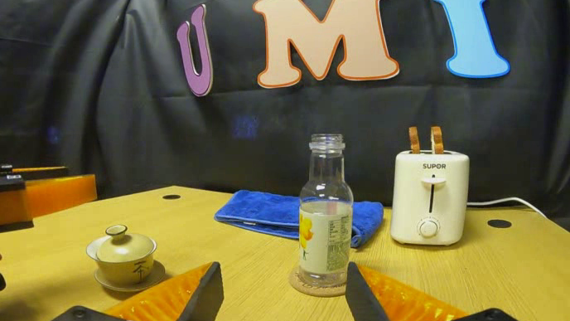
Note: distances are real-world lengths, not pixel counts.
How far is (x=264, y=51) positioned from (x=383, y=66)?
323mm

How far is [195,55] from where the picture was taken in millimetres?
775

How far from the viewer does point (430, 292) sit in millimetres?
238

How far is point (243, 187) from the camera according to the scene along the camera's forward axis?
77.2 centimetres

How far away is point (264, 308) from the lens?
244 millimetres

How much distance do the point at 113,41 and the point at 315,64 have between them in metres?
1.107

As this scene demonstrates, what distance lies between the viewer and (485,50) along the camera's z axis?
1.397 ft

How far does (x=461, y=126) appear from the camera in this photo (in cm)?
49.2

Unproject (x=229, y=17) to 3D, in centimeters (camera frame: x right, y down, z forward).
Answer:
(-17.6, -50.2, 70.3)

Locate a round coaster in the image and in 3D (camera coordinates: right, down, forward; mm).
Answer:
(315,285), at (34, 168, 279)

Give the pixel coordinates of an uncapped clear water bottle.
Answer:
[326, 215]

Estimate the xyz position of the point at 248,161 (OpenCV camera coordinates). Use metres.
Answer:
(-0.102, 0.003, 0.747)

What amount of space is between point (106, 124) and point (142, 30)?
523mm

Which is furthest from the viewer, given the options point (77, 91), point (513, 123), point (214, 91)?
point (77, 91)

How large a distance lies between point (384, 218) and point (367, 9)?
559 mm

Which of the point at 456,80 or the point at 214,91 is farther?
the point at 214,91

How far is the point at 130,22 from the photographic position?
0.946m

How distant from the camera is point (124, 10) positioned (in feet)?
3.229

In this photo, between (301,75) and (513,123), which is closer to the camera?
(513,123)

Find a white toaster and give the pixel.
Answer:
[429,196]
